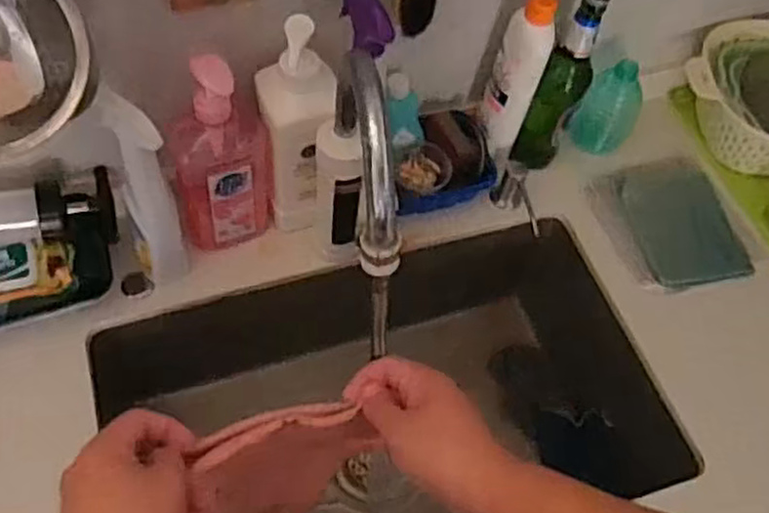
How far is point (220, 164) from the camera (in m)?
0.733
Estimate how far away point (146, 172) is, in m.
0.727
